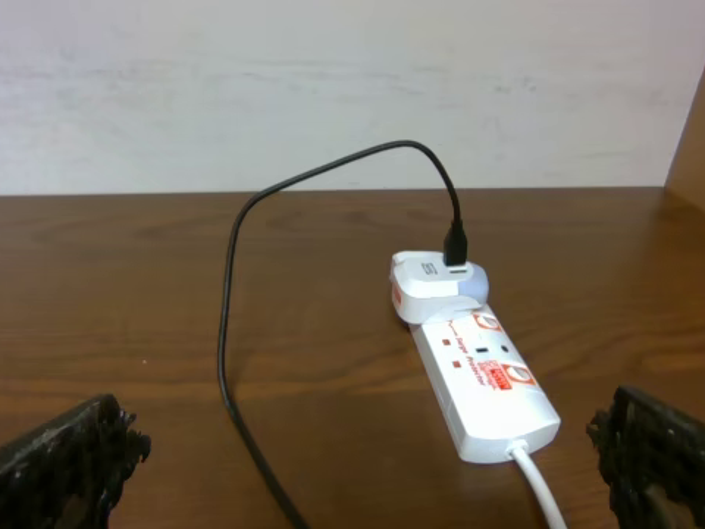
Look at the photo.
1. Distance of point column 425, row 491 from the lens? Roughly is fine.
About 27 cm from the camera.
2. From this vantage point, how far off is point column 492, row 390? Roughly is fine.
The depth is 30 cm.
3. Is point column 237, row 269 further back in the scene than point column 439, row 225?
No
4. What is the distance between the camera and point column 116, row 322? Roughly is fine.
Point column 116, row 322 sits about 39 cm away.
5. Which is farther from the spot the photo was taken from, point column 619, row 321 or point column 648, row 473?
Probably point column 619, row 321.
6. Find the real distance, not the image one, between point column 237, row 269 and point column 619, row 321. Roughly is fine.
roughly 35 cm
7. What distance separates point column 439, row 225 from point column 425, row 491? Roughly is fine.
I get 34 cm.
